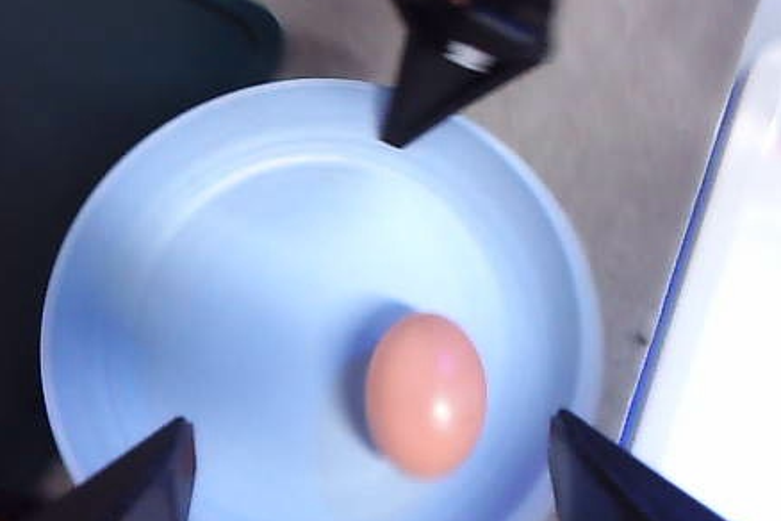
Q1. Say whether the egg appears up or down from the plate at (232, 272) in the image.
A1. Down.

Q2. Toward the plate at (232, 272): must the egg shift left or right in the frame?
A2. Left.

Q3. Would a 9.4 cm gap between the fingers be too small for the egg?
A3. No.

